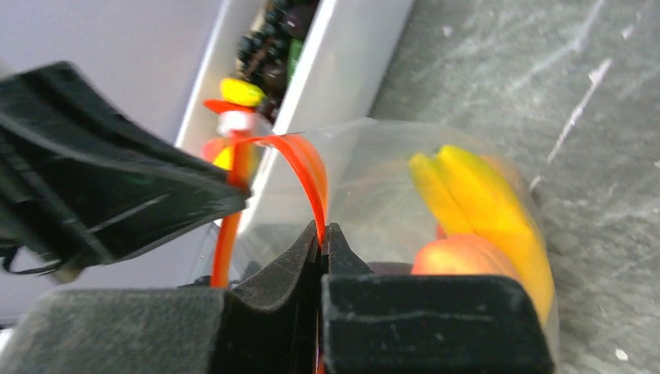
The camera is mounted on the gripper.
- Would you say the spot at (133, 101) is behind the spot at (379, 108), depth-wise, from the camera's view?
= yes
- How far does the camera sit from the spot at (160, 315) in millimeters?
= 34
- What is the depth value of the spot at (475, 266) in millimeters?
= 216
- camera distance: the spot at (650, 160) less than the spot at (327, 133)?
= yes
